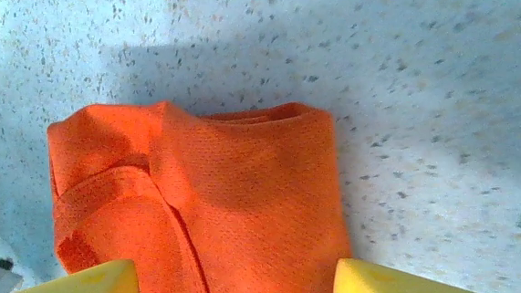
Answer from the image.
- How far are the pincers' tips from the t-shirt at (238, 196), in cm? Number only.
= 3
